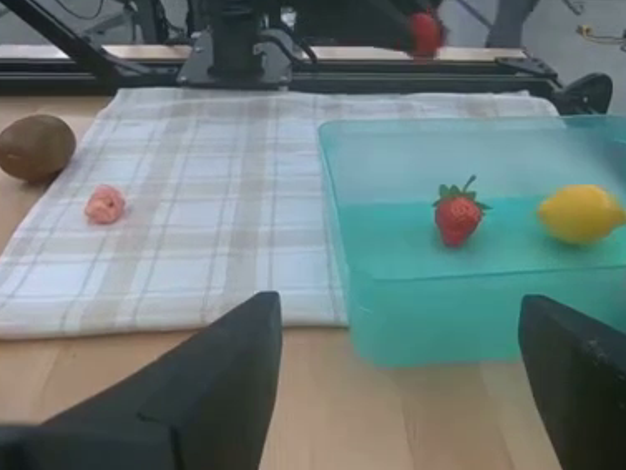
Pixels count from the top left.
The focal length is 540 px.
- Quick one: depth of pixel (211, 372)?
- 7.4 cm, roughly.
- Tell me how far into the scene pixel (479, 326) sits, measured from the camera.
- About 27.5 cm.
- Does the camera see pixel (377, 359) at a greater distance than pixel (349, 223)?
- No.
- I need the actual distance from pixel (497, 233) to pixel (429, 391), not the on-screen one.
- Straight line: 16.2 cm.
